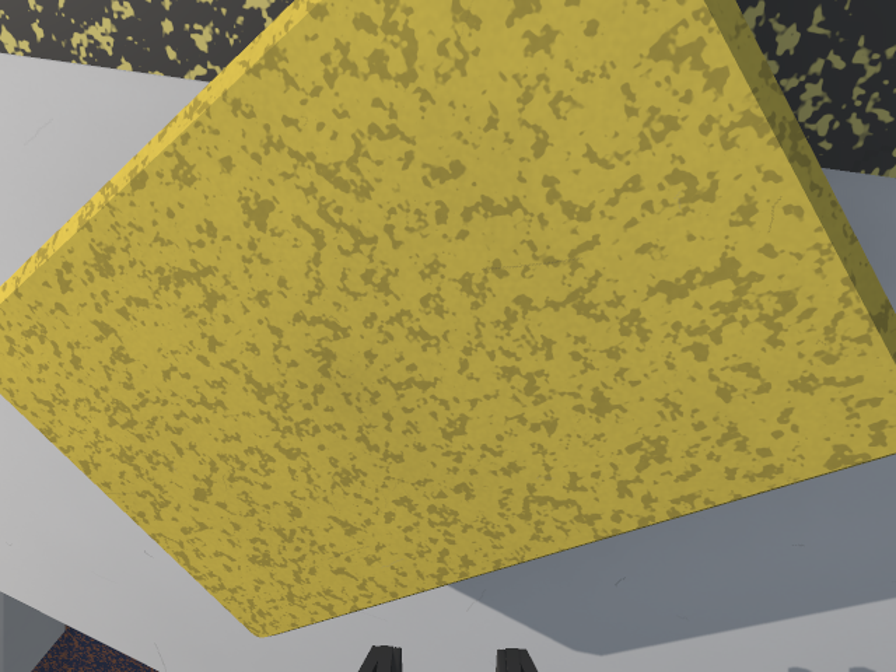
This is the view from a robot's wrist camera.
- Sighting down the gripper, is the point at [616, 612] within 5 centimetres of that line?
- Yes.
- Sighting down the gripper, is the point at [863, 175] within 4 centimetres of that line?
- No.
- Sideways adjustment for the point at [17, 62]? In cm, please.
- Left 6.9 centimetres.
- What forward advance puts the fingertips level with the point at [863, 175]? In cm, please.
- 1.3 centimetres.
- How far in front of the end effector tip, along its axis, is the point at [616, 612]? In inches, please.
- 1.0 inches.
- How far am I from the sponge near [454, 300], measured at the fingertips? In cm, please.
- 6.5 centimetres.
